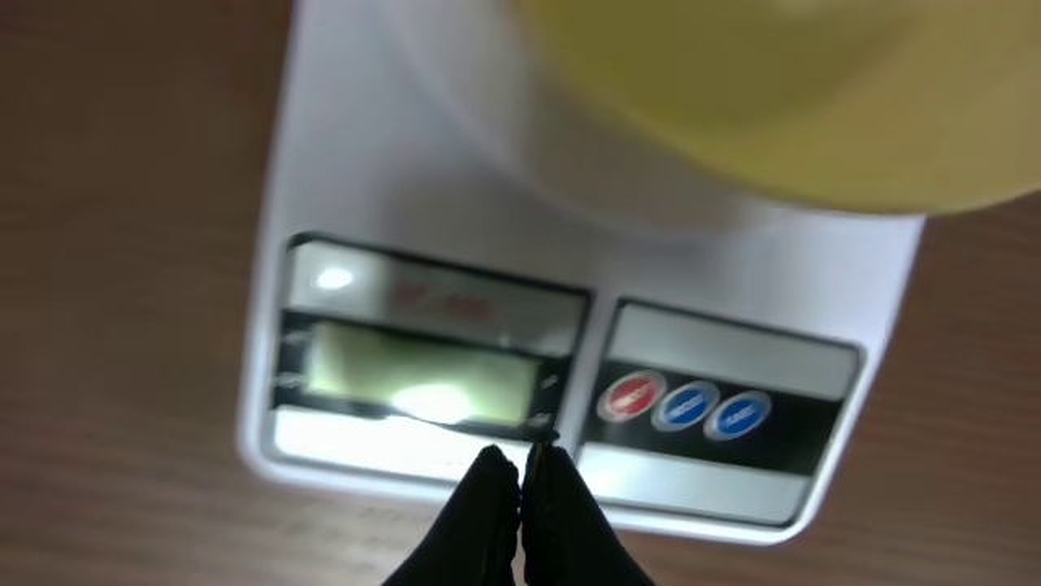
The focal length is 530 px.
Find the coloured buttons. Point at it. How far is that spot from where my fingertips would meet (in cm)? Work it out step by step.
Where the fingertips would meet: at (518, 479), depth ~ 9.5 cm
Coloured buttons: at (683, 404), depth ~ 13.0 cm
Ahead = object depth - fingertip depth = 13.0 - 9.5 = 3.5 cm
Right of the fingertips ~ 4.1 cm
Down from the fingertips ~ -0.6 cm
Distance = sqrt(ahead**2 + right**2 + down**2) = sqrt(3.5**2 + 4.1**2 + (-0.6)**2) = 5.4 cm
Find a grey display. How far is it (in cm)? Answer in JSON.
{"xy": [426, 373], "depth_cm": 12.2}
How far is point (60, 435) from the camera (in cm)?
13.1
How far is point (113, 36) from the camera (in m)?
0.120
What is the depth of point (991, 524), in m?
0.170
